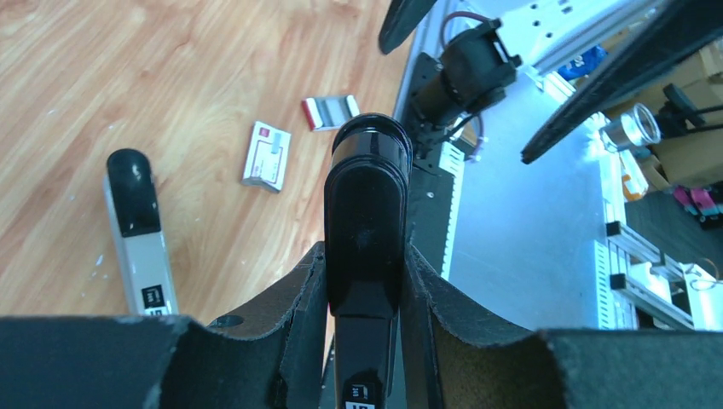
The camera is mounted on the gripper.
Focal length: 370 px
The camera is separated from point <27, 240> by 26.5 centimeters.
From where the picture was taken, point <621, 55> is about 11.9 centimeters away.
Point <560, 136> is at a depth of 13.9 centimeters.
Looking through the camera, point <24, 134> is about 28.2 centimeters away.
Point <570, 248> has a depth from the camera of 63.8 centimeters.
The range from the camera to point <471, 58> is 41.0 centimeters.
